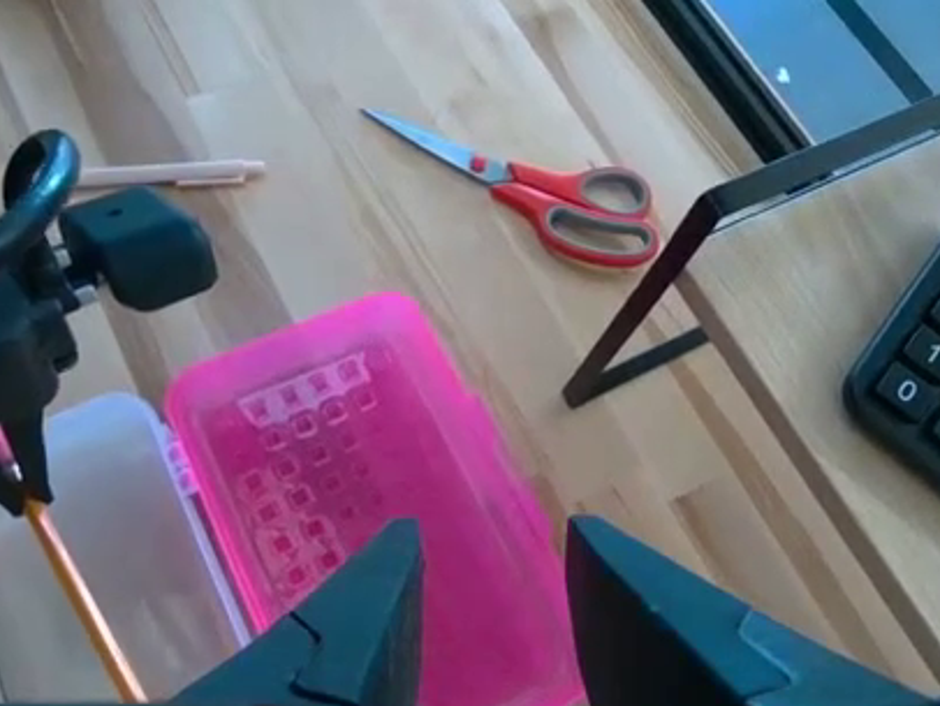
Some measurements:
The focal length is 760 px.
Operator: From the camera's view, is it untrue that the pink lid at (334, 427) is not to the left of the pencil at (112, 658)?
Robot: no
Operator: If the pencil at (112, 658) and the pink lid at (334, 427) swapped places, on which side of the pink lid at (334, 427) would the pencil at (112, 658) then be in the image, left or right?
Robot: right
